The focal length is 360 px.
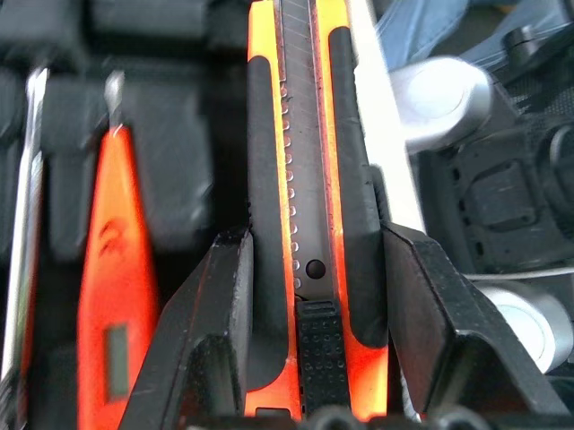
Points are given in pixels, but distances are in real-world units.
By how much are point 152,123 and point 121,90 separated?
0.016 meters

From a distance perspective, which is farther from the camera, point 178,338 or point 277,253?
point 277,253

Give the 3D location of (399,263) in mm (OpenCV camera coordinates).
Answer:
(27, 11, 83)

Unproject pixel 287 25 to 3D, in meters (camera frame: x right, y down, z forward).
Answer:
(0.001, -0.064, 0.119)

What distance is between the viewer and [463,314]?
6.2 centimetres

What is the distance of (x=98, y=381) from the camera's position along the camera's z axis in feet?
0.261

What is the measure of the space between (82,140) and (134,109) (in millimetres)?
17

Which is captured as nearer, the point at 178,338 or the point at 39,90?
the point at 178,338

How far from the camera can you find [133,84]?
0.373ft

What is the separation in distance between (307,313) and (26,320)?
71 millimetres

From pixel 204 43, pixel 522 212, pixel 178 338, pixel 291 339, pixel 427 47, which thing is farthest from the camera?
pixel 427 47

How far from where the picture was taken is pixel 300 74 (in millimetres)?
115

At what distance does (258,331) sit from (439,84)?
330 millimetres

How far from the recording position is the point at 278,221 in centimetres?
9.6

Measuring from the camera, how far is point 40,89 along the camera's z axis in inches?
3.97

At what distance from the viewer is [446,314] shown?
6.2cm

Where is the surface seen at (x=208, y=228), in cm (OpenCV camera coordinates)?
(-2.2, 0.4, 10.0)

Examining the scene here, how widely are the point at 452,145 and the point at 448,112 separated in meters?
0.039

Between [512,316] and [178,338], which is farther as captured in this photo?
[512,316]

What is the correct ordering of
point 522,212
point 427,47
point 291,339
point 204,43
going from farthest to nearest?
point 427,47 > point 522,212 > point 204,43 > point 291,339

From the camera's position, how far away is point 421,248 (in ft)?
0.255

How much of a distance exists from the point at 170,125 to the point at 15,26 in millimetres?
51

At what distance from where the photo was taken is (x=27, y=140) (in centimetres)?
9.5
